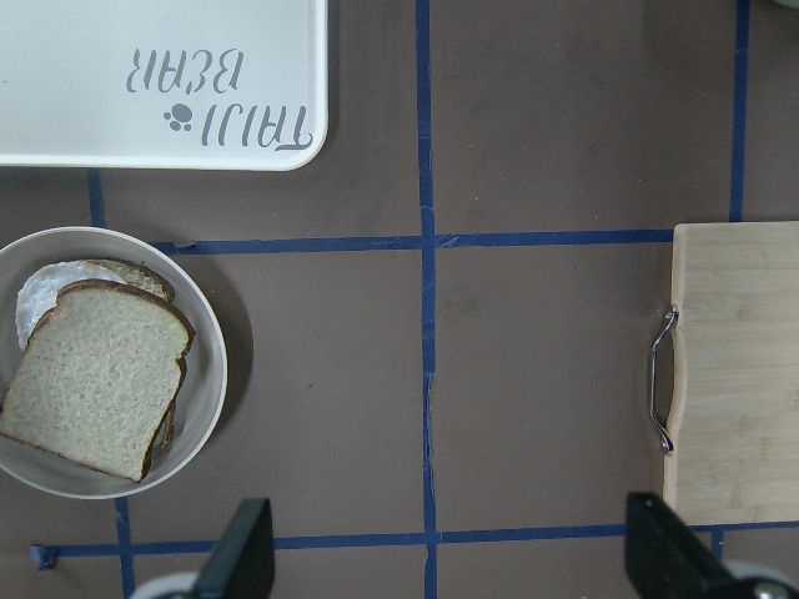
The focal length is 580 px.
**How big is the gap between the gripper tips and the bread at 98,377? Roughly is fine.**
Approximately 0.33 m

